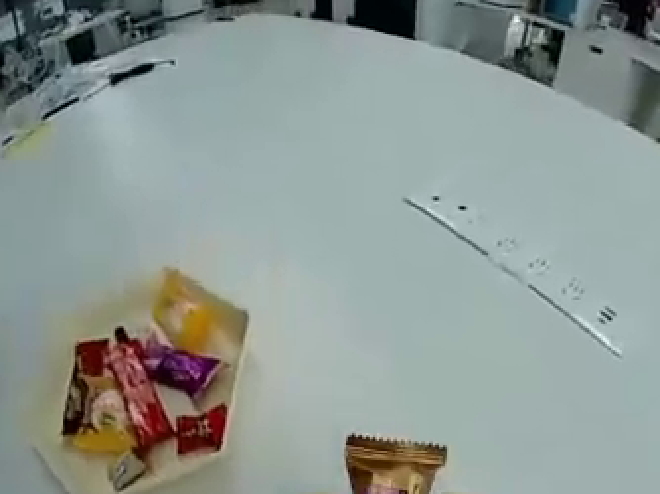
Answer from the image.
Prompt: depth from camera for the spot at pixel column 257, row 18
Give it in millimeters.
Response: About 1606 mm from the camera.

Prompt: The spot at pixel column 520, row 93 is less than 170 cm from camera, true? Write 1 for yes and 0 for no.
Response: 1

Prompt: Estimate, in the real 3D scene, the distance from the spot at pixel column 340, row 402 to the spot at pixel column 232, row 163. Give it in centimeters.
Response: Somewhere around 39.9 cm.

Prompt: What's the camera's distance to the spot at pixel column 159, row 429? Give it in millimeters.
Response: Looks like 263 mm.

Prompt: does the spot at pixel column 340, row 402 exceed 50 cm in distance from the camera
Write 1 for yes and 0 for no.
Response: 0

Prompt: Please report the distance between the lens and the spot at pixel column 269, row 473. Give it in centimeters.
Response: It's roughly 25.5 cm from the lens.

